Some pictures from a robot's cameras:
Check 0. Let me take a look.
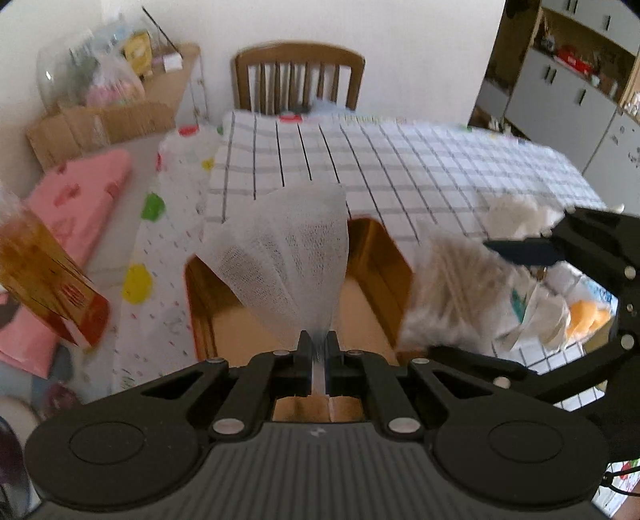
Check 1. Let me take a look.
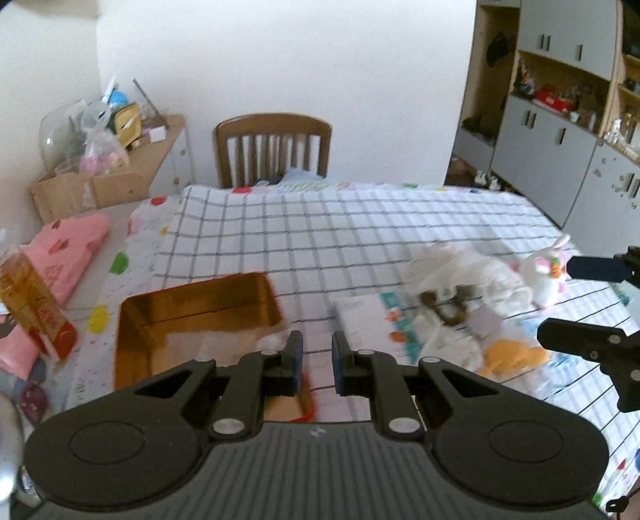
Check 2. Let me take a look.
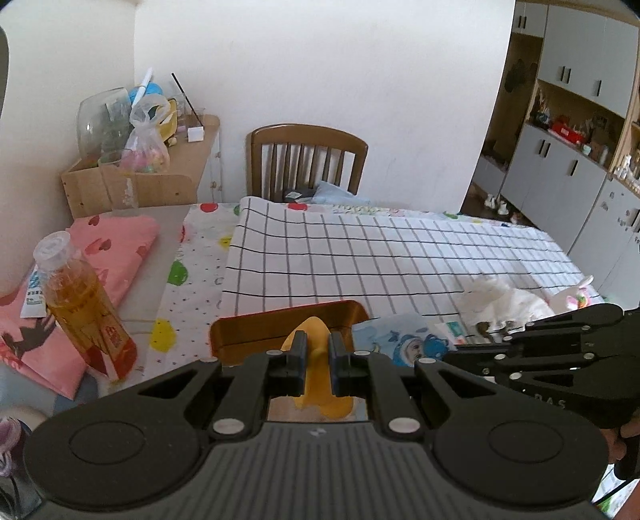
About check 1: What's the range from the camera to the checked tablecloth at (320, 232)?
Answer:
51.1 centimeters
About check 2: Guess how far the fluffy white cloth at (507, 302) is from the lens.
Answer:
39.3 centimeters
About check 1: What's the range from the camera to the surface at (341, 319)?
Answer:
35.0 centimeters
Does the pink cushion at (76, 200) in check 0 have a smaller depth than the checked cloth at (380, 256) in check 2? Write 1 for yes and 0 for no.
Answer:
1
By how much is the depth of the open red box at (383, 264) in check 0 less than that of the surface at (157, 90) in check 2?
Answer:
52.4 centimeters
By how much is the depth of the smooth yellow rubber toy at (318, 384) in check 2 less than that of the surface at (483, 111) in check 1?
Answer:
239.0 centimeters
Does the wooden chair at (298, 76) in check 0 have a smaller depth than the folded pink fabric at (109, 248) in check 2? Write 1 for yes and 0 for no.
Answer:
0
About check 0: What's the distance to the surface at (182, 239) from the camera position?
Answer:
32.5 centimeters
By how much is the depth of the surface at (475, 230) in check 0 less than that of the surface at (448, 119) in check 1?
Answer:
89.1 centimeters
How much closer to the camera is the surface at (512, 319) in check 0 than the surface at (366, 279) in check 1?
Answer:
16.8 centimeters
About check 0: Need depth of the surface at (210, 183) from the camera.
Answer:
36.3 centimeters
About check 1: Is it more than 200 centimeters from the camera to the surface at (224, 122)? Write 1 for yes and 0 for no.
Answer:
0
